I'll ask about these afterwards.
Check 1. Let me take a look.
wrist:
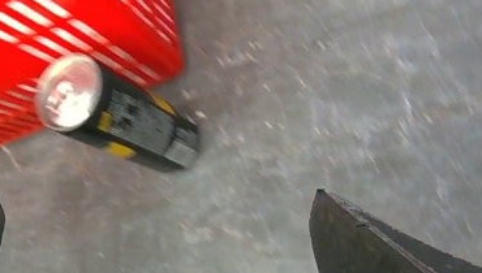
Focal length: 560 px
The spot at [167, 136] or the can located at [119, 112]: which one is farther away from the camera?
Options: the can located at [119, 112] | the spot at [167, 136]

the spot at [167, 136]

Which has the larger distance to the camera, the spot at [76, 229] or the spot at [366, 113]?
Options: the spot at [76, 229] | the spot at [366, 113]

the spot at [76, 229]

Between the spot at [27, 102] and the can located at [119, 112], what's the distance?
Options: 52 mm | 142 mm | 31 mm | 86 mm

142 mm

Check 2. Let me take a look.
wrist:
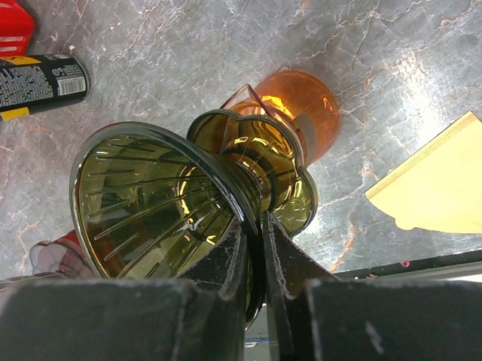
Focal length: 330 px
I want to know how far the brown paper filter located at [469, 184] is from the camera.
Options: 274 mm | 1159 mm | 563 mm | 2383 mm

274 mm

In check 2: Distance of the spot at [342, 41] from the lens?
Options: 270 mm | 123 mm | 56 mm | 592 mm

270 mm

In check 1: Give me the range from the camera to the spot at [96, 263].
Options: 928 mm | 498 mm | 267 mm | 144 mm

498 mm

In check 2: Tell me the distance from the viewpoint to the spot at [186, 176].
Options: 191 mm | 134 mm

191 mm

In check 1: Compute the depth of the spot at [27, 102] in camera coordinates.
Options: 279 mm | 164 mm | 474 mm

474 mm

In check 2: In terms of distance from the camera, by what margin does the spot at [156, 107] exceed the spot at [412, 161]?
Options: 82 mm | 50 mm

82 mm

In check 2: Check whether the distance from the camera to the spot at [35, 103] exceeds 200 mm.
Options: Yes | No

Yes

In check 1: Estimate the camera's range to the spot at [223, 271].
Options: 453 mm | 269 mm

453 mm

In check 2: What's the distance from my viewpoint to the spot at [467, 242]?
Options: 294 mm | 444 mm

294 mm

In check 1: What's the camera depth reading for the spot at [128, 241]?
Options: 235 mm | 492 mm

492 mm

